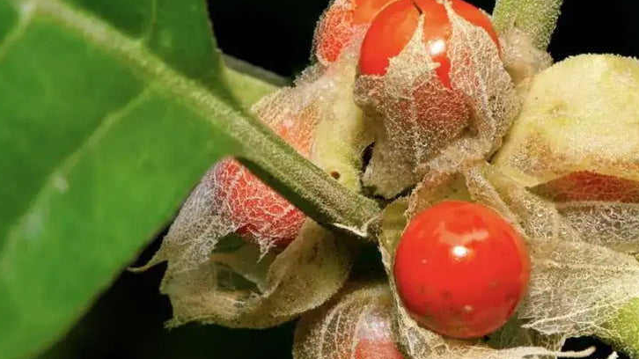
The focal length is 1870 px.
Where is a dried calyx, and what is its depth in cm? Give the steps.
Pixel: (260, 224)
Edge pixels: (209, 319), (352, 63)
Size in pixels = √((352 - 209)² + (319 - 63)²) = 293 px
True size ≈ 1.5 cm
Depth = focal length · true size / size in pixels = 1870 · 1.5 / 293 = 9.6 cm
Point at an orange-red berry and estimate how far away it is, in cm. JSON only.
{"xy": [460, 269], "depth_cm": 8.6}
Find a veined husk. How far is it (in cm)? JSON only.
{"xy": [536, 321], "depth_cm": 9.2}
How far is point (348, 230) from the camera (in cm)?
9.2
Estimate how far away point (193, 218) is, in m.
0.098
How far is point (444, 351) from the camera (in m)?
0.091
